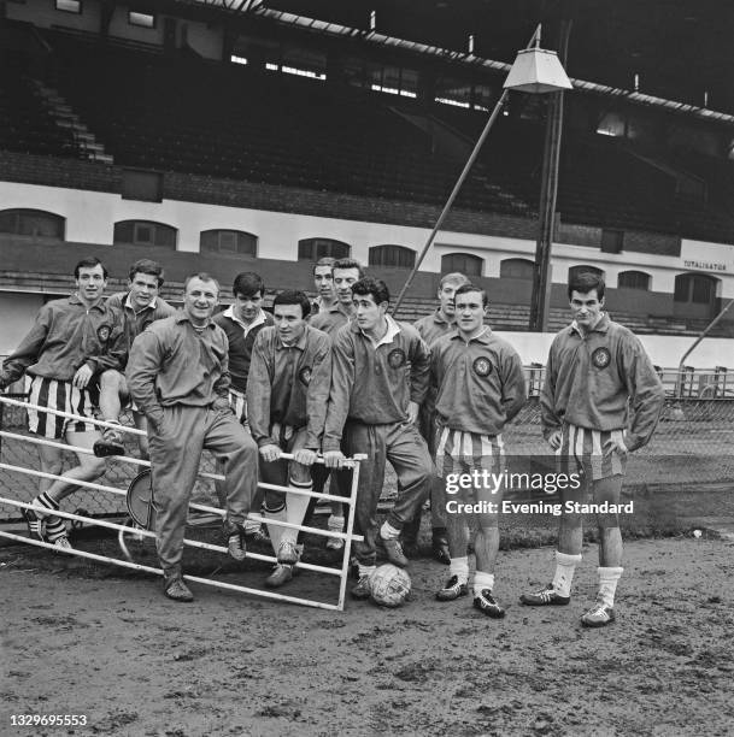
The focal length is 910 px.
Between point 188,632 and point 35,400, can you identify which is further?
point 35,400

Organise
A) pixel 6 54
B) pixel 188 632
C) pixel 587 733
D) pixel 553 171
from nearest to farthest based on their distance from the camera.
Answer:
pixel 587 733
pixel 188 632
pixel 553 171
pixel 6 54

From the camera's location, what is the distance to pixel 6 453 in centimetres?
1057

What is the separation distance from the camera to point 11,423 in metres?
11.5

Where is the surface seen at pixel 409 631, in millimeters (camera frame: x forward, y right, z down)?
(5445, 251, 1568)

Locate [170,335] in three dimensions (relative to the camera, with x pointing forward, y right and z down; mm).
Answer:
(5945, -1277, -216)

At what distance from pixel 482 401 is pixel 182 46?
81.6ft

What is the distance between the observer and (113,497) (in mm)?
8758

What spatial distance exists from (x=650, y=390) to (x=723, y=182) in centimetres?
3255

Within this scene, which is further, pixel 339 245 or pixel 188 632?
pixel 339 245

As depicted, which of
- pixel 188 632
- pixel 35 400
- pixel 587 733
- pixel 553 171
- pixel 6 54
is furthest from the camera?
pixel 6 54

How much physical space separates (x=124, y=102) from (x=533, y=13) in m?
11.4

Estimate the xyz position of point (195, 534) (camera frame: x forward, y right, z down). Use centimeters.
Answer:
(720, -135, 130)

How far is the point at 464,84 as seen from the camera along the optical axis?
33.0 metres

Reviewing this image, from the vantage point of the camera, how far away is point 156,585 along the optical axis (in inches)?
241

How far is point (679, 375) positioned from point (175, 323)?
13887 mm

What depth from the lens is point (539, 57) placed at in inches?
387

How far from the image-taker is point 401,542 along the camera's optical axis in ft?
23.3

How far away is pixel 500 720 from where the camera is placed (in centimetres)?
420

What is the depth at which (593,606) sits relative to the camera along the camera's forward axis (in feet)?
19.2

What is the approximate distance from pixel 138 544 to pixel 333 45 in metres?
26.0

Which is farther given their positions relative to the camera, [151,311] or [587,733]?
[151,311]

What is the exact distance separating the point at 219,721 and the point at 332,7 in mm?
25836
